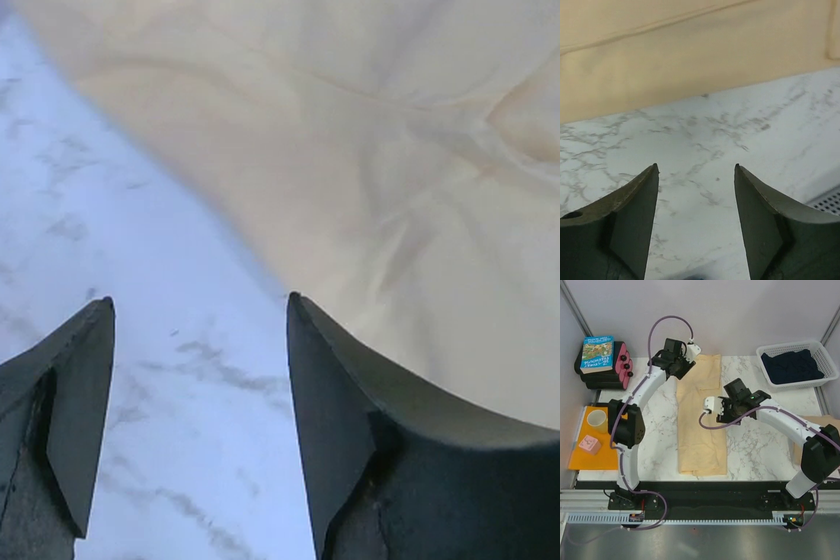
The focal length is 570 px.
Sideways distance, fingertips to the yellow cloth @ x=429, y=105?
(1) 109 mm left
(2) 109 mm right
(2) 109 mm right
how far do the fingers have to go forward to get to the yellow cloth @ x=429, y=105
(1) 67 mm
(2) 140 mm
(2) 140 mm
